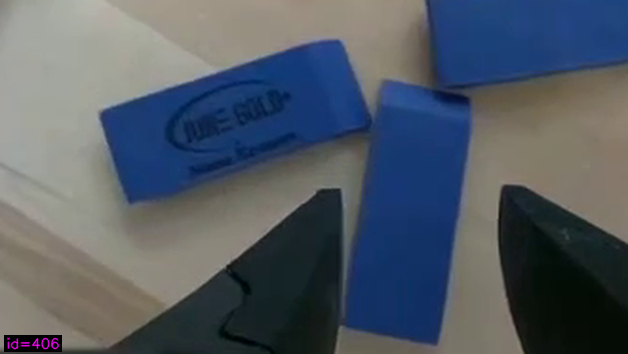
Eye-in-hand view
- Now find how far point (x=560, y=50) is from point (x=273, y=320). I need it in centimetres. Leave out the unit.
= 9.2
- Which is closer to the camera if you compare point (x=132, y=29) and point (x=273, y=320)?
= point (x=273, y=320)
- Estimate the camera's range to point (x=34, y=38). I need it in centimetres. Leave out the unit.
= 13.1
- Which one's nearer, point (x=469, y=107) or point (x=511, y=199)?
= point (x=511, y=199)
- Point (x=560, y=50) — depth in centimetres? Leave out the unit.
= 12.5
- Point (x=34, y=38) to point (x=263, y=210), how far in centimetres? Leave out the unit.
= 5.9
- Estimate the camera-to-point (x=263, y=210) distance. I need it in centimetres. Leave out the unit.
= 12.9
